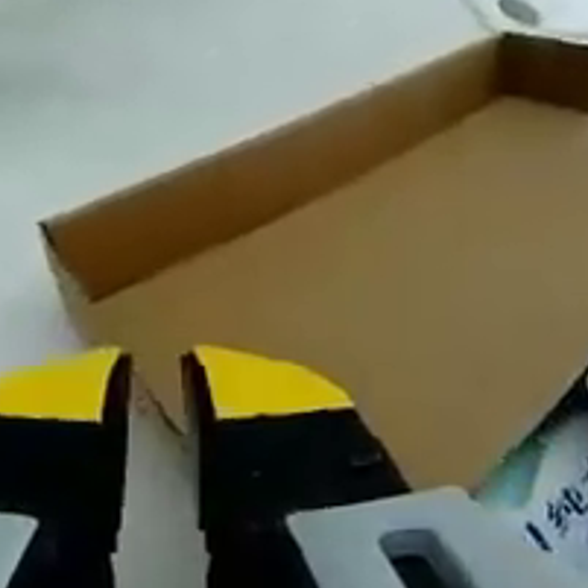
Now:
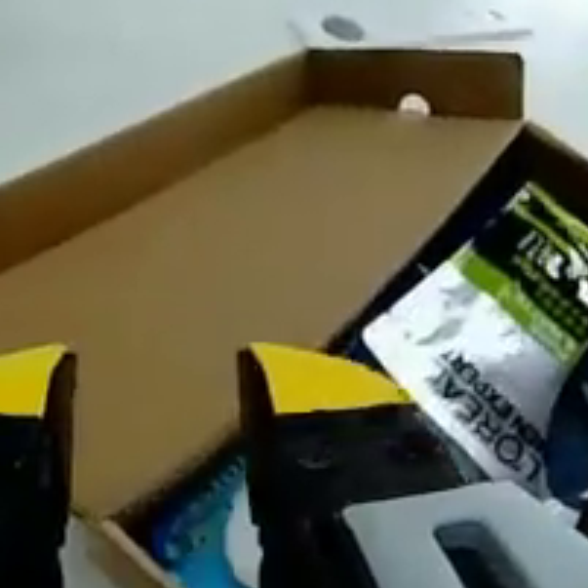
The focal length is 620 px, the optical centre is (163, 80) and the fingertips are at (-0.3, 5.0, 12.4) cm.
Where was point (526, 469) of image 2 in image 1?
out of view
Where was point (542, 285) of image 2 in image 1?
out of view
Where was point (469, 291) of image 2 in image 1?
out of view
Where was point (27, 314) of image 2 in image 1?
[200, 313]
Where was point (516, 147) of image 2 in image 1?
out of view
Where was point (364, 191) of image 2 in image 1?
[567, 207]
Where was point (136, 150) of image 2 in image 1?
[328, 135]
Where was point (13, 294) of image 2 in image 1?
[186, 290]
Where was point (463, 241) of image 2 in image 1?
out of view
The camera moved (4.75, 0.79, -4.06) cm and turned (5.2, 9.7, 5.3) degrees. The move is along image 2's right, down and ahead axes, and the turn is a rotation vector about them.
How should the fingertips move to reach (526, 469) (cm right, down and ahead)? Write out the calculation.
Match in image 1: out of view, so can't triangulate
Depth by eye ~ 16.0 cm
Right of the camera ~ 13.0 cm
Down from the camera ~ 13.9 cm
Offset = (right, down, depth) - fingertips = (13.0, 13.9, 16.0) - (-0.3, 5.0, 12.4) = (13.3, 8.9, 3.6) cm
Would the fingertips close on that exact spot? no
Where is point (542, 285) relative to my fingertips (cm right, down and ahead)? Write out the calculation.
Match in image 1: out of view, so can't triangulate
Depth by eye ~ 22.8 cm
Right of the camera ~ 17.0 cm
Down from the camera ~ 9.1 cm
Offset = (right, down, depth) - fingertips = (17.0, 9.1, 22.8) - (-0.3, 5.0, 12.4) = (17.3, 4.1, 10.4) cm
Would the fingertips close on that exact spot? no
